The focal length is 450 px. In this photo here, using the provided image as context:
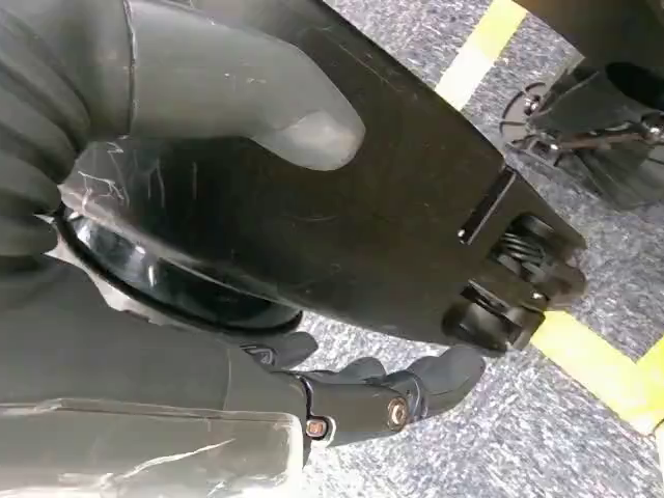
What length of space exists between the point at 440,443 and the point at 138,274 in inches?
29.97

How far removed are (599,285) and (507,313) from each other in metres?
0.52

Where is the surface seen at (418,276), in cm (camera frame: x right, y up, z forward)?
(4.5, -1.4, 22.9)

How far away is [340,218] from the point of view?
7.66 inches

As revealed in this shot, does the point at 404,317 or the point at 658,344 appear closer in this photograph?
the point at 404,317

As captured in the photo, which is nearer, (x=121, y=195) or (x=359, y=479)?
(x=121, y=195)

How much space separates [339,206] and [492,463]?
738mm

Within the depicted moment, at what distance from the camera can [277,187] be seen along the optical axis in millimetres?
179

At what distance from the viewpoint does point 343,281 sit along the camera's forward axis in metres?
0.21

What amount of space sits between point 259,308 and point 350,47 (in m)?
0.13

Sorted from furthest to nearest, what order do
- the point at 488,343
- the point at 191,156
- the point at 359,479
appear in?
the point at 359,479 → the point at 488,343 → the point at 191,156

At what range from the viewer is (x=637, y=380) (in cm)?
64.2

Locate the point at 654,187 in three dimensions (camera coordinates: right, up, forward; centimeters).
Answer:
(49.1, 9.5, 64.5)

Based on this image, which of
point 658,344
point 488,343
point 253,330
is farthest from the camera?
point 658,344

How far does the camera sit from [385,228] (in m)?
0.21

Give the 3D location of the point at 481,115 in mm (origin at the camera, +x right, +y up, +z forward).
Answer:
(290, 258, 848)

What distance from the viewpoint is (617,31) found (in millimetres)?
249

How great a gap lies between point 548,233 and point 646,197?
0.53 meters

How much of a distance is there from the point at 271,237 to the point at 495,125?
76.3 cm

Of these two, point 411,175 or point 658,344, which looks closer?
point 411,175

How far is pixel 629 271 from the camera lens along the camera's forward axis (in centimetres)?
66.7

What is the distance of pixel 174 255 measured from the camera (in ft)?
0.60

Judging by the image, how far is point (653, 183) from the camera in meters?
0.65
